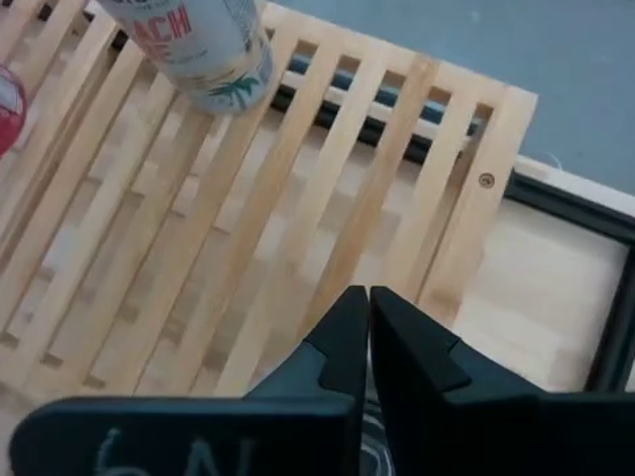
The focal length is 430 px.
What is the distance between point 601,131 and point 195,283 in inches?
53.66

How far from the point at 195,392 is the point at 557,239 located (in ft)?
1.064

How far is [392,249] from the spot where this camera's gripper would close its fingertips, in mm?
117

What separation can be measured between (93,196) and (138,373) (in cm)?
10.5

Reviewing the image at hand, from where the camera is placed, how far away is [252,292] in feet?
0.757

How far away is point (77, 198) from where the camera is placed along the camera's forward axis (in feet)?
0.853

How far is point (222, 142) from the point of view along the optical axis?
0.240 metres

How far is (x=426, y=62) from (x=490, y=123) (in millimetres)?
49

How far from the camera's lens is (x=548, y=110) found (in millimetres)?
1235

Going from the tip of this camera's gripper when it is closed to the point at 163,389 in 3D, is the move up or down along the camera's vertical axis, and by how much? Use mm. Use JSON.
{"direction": "down", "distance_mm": 60}

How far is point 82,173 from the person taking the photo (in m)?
0.246

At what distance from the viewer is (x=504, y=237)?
1.244ft

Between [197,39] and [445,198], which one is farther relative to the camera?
[445,198]

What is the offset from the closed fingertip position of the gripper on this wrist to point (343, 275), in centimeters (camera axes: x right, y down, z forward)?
(-0.1, 0.2, 11.3)

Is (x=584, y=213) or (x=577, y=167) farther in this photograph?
(x=577, y=167)

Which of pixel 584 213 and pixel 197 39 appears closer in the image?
pixel 197 39

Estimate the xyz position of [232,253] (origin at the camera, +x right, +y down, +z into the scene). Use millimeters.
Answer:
(-45, 8, 230)

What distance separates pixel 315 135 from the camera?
270 mm

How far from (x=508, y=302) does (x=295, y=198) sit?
23.5 cm

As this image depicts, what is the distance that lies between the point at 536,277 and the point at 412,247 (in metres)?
0.211

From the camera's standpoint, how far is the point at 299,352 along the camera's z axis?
0.232 feet

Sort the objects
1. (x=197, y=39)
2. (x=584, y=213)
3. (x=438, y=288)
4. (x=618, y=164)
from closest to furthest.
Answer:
(x=197, y=39) < (x=438, y=288) < (x=584, y=213) < (x=618, y=164)

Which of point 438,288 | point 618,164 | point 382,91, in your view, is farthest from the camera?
point 618,164

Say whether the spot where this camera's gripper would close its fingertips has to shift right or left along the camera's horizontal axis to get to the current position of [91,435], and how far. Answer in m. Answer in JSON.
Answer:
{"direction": "left", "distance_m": 0.034}

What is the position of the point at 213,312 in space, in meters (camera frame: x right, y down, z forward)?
(-0.054, 0.039, 0.226)

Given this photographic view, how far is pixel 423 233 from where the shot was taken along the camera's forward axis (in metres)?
0.221

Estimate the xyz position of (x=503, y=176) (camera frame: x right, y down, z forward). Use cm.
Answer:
(9.8, -3.2, 22.2)
